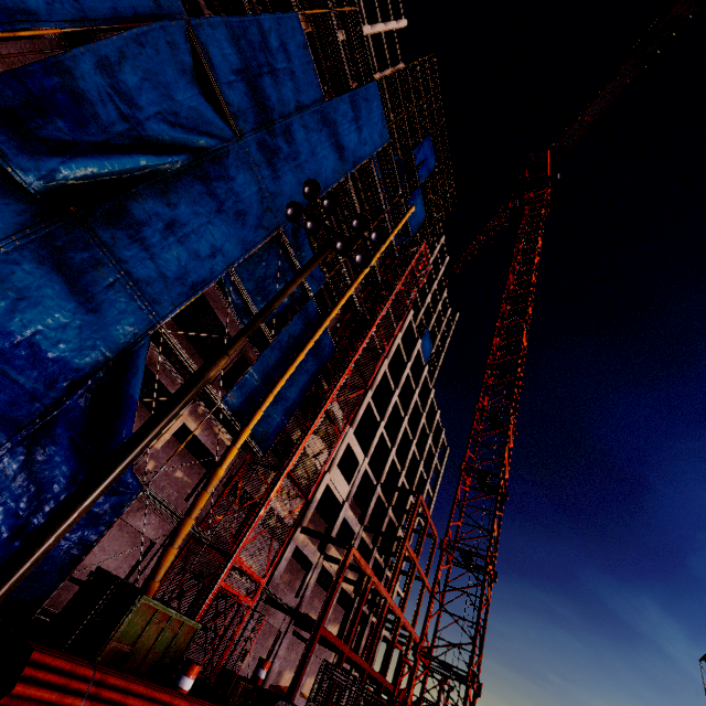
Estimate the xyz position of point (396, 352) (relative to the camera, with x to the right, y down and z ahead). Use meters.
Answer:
(4.54, -0.06, 36.75)

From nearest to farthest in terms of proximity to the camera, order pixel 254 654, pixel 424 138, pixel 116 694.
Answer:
pixel 116 694 → pixel 254 654 → pixel 424 138

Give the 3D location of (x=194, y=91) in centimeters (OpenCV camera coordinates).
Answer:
(-584, -966, 1302)

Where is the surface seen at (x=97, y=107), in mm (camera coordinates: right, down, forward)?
(-7517, -7225, 10391)

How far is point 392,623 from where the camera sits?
30.5m

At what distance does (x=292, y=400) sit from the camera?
61.3 ft

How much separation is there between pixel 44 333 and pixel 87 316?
45.8 inches

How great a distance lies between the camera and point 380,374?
103 ft

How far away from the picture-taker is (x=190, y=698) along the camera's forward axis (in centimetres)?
756

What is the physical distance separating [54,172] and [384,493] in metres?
40.6

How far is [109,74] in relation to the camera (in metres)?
10.6

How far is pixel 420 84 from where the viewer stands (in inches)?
1734

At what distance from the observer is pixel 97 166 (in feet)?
33.6

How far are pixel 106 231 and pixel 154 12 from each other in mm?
7900

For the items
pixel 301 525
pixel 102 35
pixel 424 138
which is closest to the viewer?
pixel 102 35

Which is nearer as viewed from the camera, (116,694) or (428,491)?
(116,694)

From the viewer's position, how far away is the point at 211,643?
12.2 meters

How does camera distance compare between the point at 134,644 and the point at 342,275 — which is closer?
the point at 134,644

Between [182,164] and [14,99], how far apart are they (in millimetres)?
4578

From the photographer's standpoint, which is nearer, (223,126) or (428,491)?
(223,126)

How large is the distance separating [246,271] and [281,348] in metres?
4.04

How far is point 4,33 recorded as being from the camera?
29.1 ft

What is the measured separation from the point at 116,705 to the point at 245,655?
9.43 m
